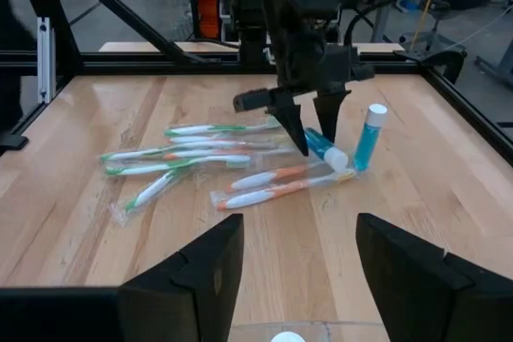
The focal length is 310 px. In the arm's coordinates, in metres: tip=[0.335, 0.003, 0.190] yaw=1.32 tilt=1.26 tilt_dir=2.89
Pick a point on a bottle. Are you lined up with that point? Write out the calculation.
Bottle: pixel (377, 109)
Going straight down, the gripper lands: below the image
Error right in the image ≈ 0.117 m
Error up in the image ≈ 0.257 m
Image right, in the arm's axes = (cos(yaw), sin(yaw)) = (cos(1.32), sin(1.32)) = (0.248, 0.969)
Image up, in the arm's axes = (-sin(yaw), cos(yaw)) = (-0.969, 0.248)
Move = error right × image right + error up × image up = 0.117 × (0.248, 0.969) + 0.257 × (-0.969, 0.248) = (-0.220, 0.177) m
Target = tip + move = (0.335, 0.003) + (-0.220, 0.177) = (0.115, 0.180) m
Length of the move = √((-0.220)² + 0.177²) = 0.282 m
Lined up (within 0.02 m)? 0.282 ≥ 0.02, so no
